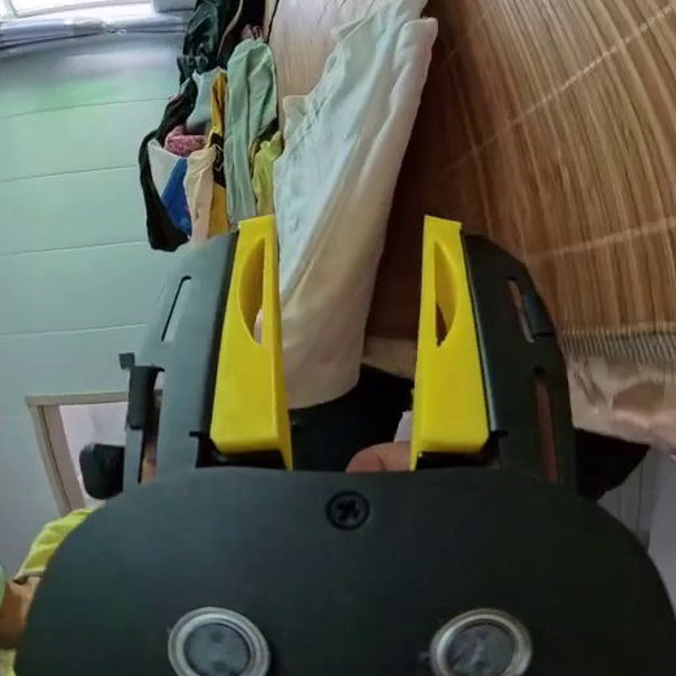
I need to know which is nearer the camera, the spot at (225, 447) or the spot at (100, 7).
The spot at (225, 447).
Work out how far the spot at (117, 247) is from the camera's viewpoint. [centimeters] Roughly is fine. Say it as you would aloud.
Two hundred seventeen centimetres.
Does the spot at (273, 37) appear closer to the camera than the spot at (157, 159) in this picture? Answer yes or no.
Yes.
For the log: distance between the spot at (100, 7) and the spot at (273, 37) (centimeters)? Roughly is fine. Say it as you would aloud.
Two hundred fifty-two centimetres.
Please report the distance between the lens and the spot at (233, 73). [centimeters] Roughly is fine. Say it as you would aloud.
Seventy centimetres.
